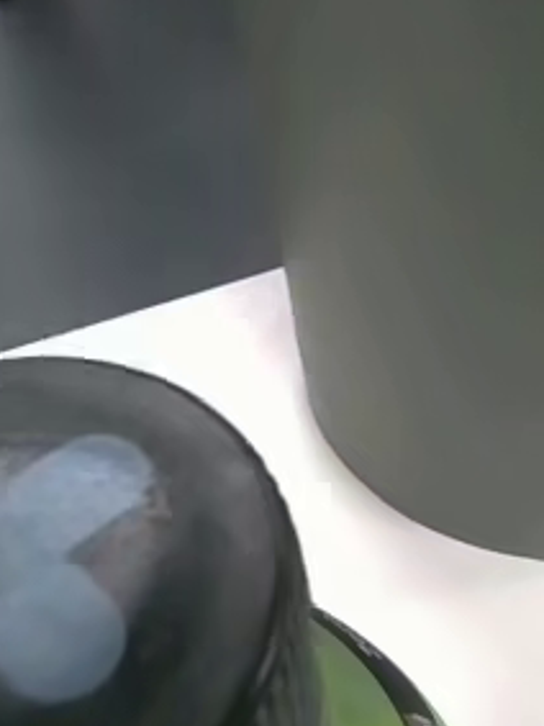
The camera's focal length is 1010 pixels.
Operator: What's the z-distance of the spot at pixel (416, 132) from the camera?
Robot: 18.9 cm
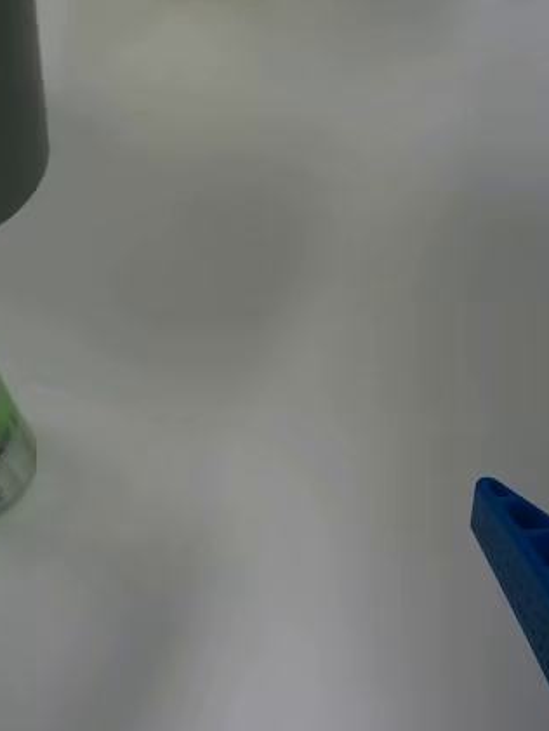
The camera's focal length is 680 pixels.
Operator: What's the z-distance of the spot at pixel (398, 594) from the camera?
Robot: 36.7 cm
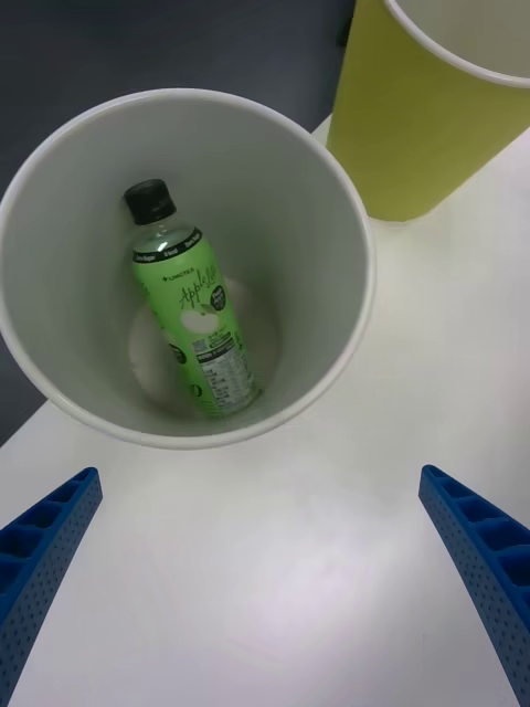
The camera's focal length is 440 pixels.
Operator: What's the z-distance of the spot at pixel (126, 524) from the camera?
Robot: 41.7 cm
